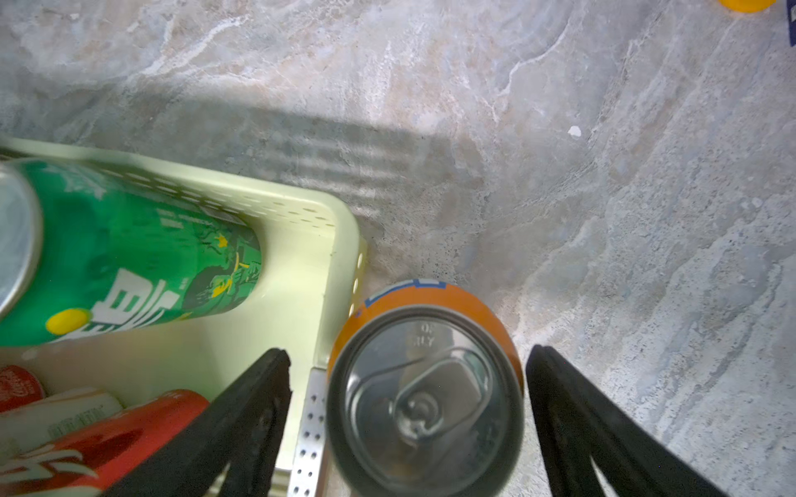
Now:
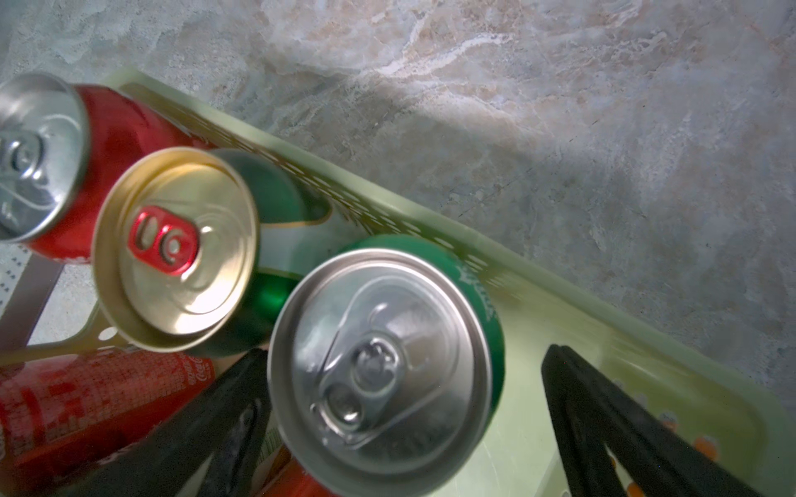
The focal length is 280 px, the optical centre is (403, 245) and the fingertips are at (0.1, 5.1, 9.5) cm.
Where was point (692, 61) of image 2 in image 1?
[382, 4]
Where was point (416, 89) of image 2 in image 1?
[178, 79]
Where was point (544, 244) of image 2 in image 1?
[309, 176]
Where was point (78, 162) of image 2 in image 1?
out of view
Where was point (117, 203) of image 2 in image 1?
out of view
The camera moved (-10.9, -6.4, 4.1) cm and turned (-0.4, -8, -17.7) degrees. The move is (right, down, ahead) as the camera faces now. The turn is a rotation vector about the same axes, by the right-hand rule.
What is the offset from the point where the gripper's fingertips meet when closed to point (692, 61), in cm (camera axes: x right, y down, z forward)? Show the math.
Same point in image 1: (382, 4)
Lens distortion: small
Corrected for the turn = (382, 4) rotated by (0.4, 8, 17.7) degrees = (497, 7)
Shift in x = 497 - 692 = -195 px
Pixels from centre = 497 - 403 = 94 px
Depth = (focal length * move right - pixels from centre * move ahead) / shift = (280 * (-10.9) - 94 * 4.1) / (-195) = (-3052 - 385.4) / (-195) = -3437.4 / (-195) = 17.6 cm
Right of the camera ~ 18.2 cm
Down from the camera ~ -10.9 cm
Offset = (right, down, depth) - fingertips = (18.2, -10.9, 17.6) - (0.1, 5.1, 9.5) = (18.1, -16.0, 8.1) cm
Would the fingertips close on that exact spot? no
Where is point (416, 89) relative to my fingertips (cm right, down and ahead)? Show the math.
Same point in image 1: (178, 79)
Lens distortion: small
Corrected for the turn = (178, 79) rotated by (0.4, 8, 17.7) degrees = (289, 40)
Shift in x = 289 - 416 = -127 px
Pixels from centre = 289 - 403 = -114 px
Depth = (focal length * move right - pixels from centre * move ahead) / shift = (280 * (-10.9) - (-114) * 4.1) / (-127) = (-3052 - (-467.4)) / (-127) = -2584.6 / (-127) = 20.4 cm
Right of the camera ~ 0.9 cm
Down from the camera ~ -10.7 cm
Offset = (right, down, depth) - fingertips = (0.9, -10.7, 20.4) - (0.1, 5.1, 9.5) = (0.8, -15.8, 10.9) cm
Would the fingertips close on that exact spot? no
